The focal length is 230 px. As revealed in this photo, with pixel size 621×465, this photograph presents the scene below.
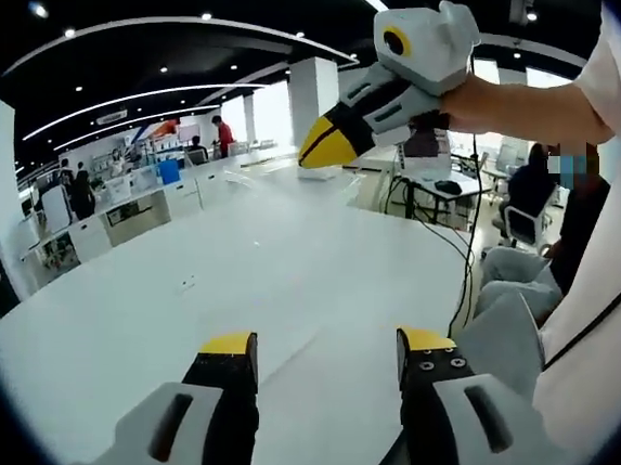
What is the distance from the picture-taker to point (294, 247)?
2.295 ft

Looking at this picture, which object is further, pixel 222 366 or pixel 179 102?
pixel 179 102

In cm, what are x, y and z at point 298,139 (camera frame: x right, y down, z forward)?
(-25.8, -188.0, 437.5)

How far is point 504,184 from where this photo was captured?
245.5 centimetres

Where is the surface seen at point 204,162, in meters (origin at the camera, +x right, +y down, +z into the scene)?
(-1.949, -1.261, 3.724)

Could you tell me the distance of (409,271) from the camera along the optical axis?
540mm

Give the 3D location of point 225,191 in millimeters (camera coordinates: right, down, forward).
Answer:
(-1050, -502, 2676)

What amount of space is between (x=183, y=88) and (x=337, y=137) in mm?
6051

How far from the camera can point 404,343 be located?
88 millimetres

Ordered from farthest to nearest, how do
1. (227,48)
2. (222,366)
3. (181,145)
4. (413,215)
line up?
(181,145) > (227,48) > (413,215) > (222,366)

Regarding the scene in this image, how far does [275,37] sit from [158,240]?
380.5 cm

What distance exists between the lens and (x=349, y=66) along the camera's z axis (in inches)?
165.89

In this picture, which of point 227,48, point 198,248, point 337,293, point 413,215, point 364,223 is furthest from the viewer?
point 227,48

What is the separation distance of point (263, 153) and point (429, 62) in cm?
369.6

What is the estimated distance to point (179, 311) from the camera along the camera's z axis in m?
0.46

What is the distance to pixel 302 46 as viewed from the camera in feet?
10.58

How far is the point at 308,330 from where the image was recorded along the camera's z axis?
410 mm

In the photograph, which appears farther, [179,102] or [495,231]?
[179,102]

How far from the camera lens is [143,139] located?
4.63 m

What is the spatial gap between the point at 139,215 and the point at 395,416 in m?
4.77

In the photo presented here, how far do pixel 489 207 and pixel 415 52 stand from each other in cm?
347.6

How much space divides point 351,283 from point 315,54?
4.87m

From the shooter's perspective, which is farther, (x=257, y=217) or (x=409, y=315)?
(x=257, y=217)
